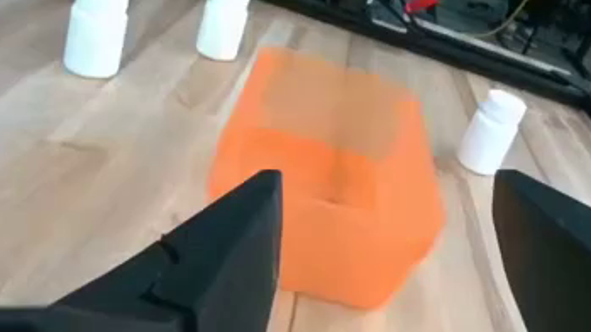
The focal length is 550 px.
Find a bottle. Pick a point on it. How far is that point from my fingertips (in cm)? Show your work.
Where the fingertips would meet: pixel (401, 202), depth ≈ 10.9 cm
Bottle: pixel (497, 119), depth ≈ 47.7 cm
Forward = object depth - fingertip depth = 47.7 - 10.9 = 36.8 cm
Right of the fingertips ≈ 11.9 cm
Down from the fingertips ≈ -1.0 cm
Distance = √(forward² + right² + down²) = √(36.8² + 11.9² + (-1.0)²) = 38.7 cm
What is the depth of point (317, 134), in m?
0.431
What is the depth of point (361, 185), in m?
0.420
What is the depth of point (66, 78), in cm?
41.1
